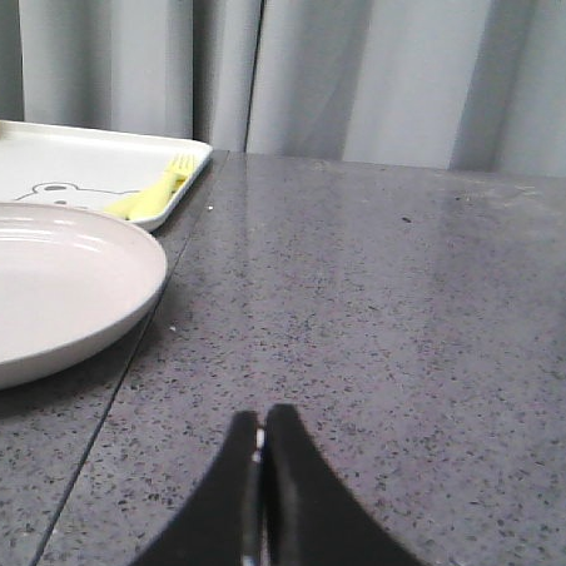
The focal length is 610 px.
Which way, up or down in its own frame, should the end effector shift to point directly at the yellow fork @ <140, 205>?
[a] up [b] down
[b] down
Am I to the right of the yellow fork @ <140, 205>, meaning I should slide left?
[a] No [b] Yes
[b] Yes
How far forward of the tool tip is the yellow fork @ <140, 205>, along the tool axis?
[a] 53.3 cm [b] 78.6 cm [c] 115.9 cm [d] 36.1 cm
[d] 36.1 cm
